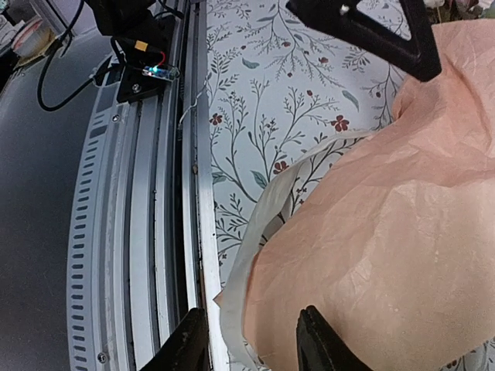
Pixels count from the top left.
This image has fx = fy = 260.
### Tell me if the tool tip is pointed at the paper located at column 387, row 247 with no more than 2.9 centimetres of miss. True or false?
False

### How far should I advance the hand so its fingertips are level with the paper located at column 387, row 247? No need to be exact.
The paper located at column 387, row 247 is 2 centimetres ahead.

